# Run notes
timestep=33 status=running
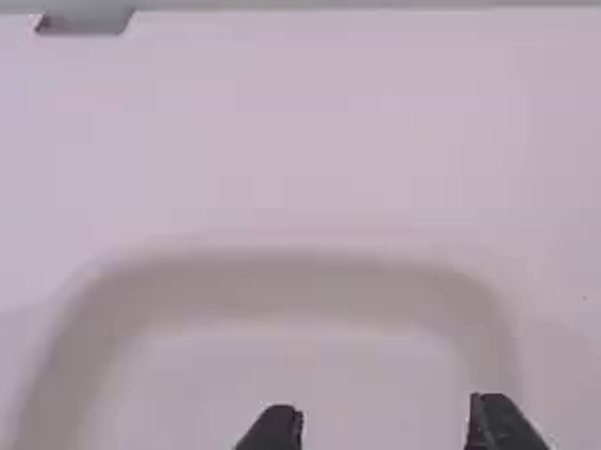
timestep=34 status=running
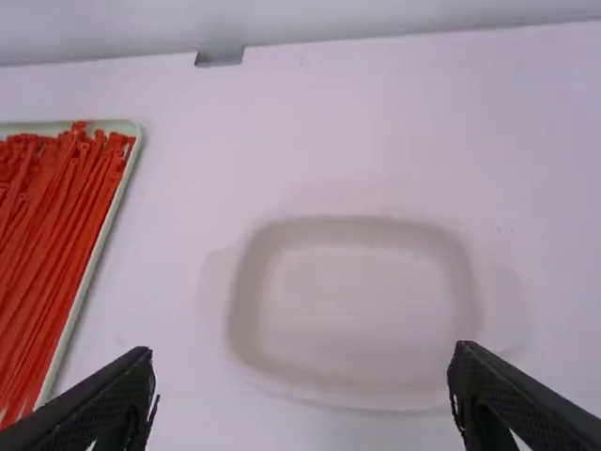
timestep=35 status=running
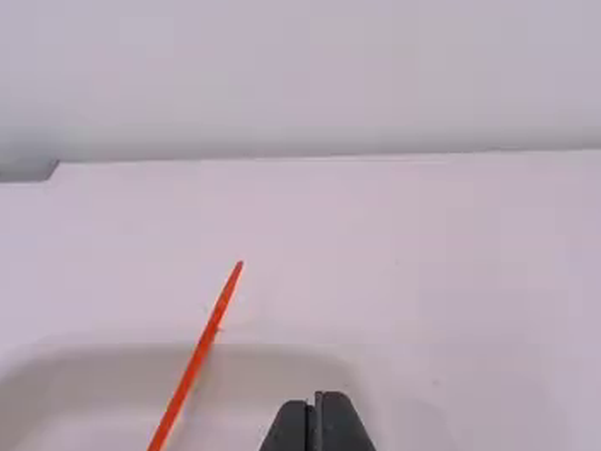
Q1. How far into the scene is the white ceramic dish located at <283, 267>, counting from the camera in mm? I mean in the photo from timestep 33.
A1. Estimated at 347mm.

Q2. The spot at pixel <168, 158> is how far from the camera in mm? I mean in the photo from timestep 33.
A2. It's 452mm away.

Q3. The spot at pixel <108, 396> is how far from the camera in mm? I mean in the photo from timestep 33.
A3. 339mm or so.

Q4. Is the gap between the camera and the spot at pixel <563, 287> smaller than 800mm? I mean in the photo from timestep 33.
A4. Yes

